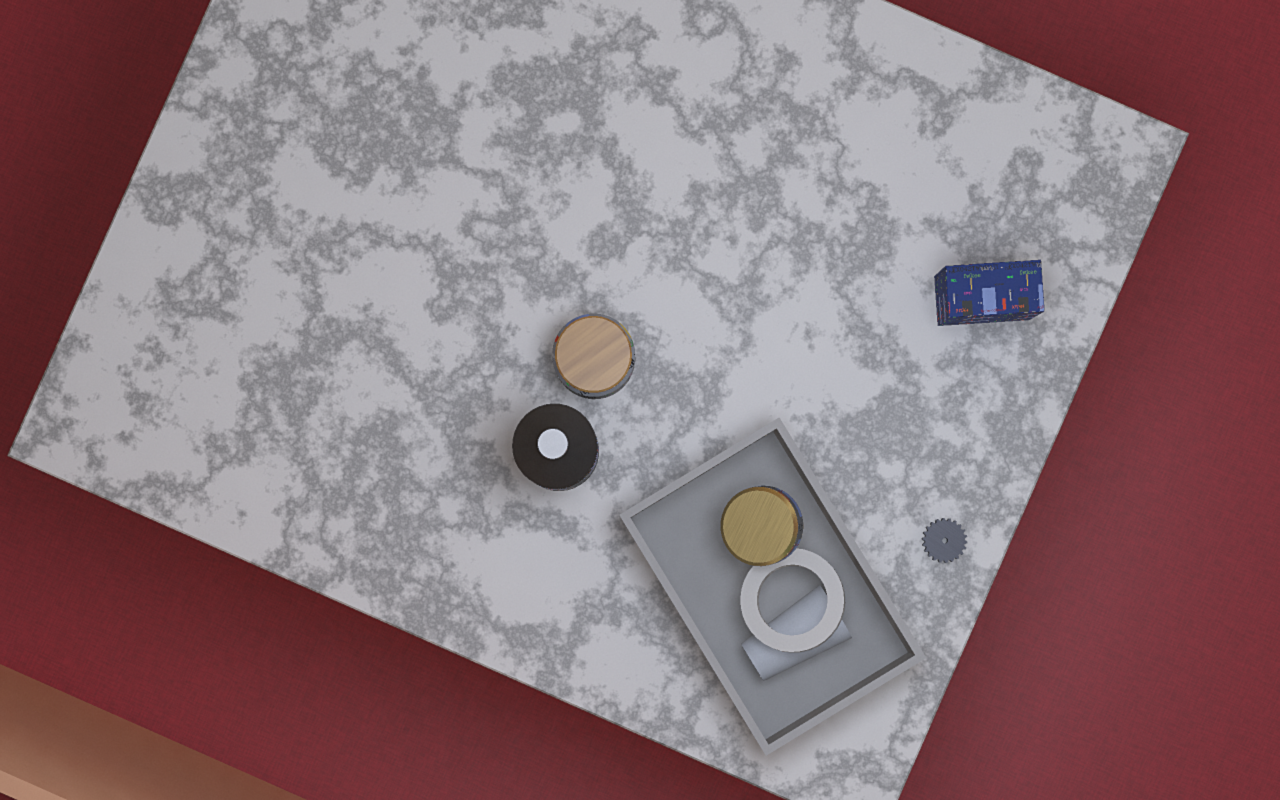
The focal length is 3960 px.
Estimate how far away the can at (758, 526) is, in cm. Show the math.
True size ≈ 8.9 cm
Opposite edges: (720, 526), (802, 526)
Size in pixels = 802 − 720 = 82 px
Distance = focal length × true size ÷ size in pixels = 3960 × 8.9 ÷ 82 = 429.8 cm
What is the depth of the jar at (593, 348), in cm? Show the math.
True size ≈ 9.0 cm
Opposite edges: (593, 314), (593, 398)
Size in pixels = 398 − 314 = 84 px
Distance = focal length × true size ÷ size in pixels = 3960 × 9.0 ÷ 84 = 424.3 cm
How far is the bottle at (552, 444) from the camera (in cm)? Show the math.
True size ≈ 9.1 cm
Opposite edges: (524, 416), (586, 478)
Size in pixels = √((586 − 524)² + (478 − 416)²) = 88 px
Distance = focal length × true size ÷ size in pixels = 3960 × 9.1 ÷ 88 = 409.5 cm
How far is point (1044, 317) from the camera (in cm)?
434.7
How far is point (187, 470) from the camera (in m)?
4.341
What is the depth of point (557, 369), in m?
4.258
